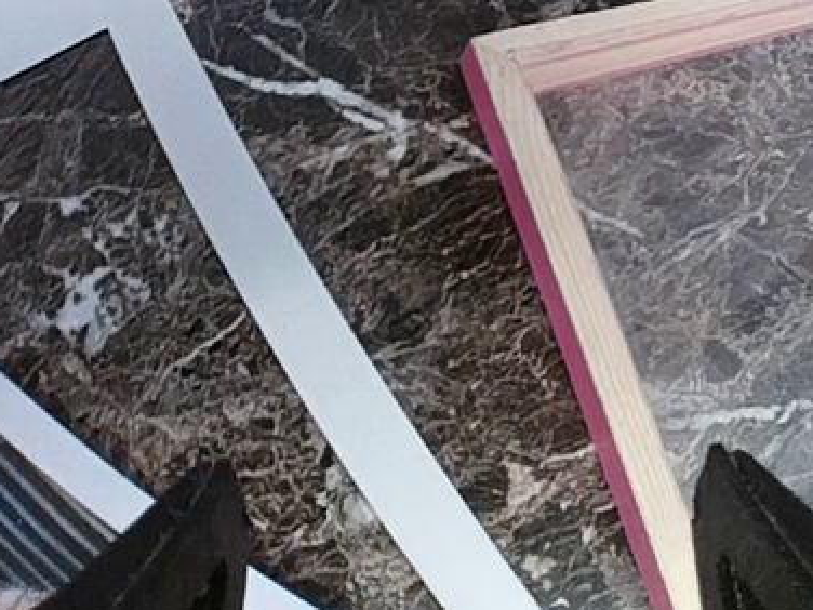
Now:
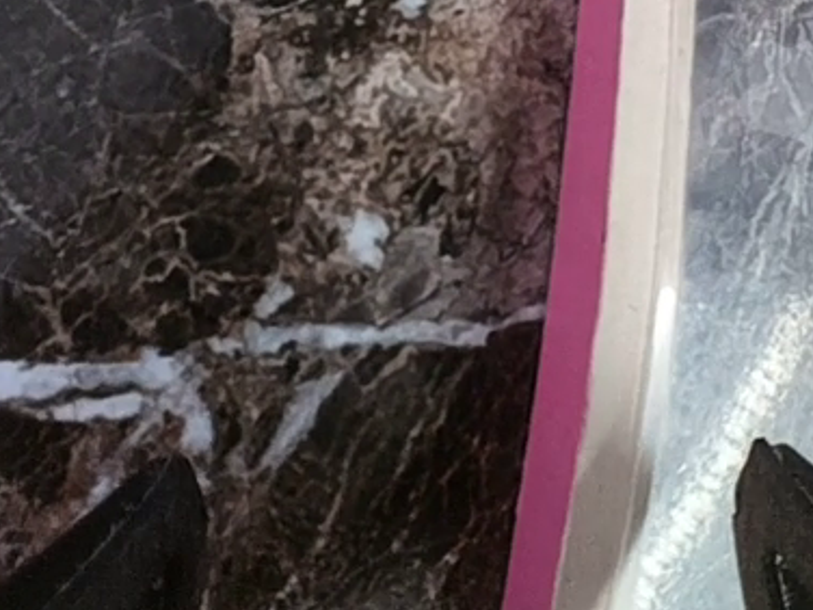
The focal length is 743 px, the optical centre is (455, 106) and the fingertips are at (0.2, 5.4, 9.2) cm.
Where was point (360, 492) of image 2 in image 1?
[445, 217]
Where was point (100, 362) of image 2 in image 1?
[376, 104]
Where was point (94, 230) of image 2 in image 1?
[404, 59]
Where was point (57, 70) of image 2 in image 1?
out of view
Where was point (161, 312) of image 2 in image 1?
[412, 102]
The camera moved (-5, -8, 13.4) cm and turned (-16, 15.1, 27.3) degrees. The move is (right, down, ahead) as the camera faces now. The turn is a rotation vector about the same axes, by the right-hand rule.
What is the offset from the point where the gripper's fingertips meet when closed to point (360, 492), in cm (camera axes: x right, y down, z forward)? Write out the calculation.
Match in image 1: (445, 217)
Lens distortion: too large to triangulate
Depth by eye ≈ 10.9 cm
Right of the camera ≈ -1.5 cm
Down from the camera ≈ 6.3 cm
Offset = (right, down, depth) - fingertips = (-1.5, 6.3, 10.9) - (0.2, 5.4, 9.2) = (-1.7, 0.9, 1.7) cm
If I closed now, would that point be between the fingertips? maybe
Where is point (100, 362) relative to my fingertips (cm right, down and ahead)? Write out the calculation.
Match in image 1: (376, 104)
Lens distortion: too large to triangulate
Depth by eye ≈ 10.3 cm
Right of the camera ≈ -5.6 cm
Down from the camera ≈ 4.0 cm
Offset = (right, down, depth) - fingertips = (-5.6, 4.0, 10.3) - (0.2, 5.4, 9.2) = (-5.8, -1.4, 1.1) cm
If I closed now, would that point be between the fingertips? no
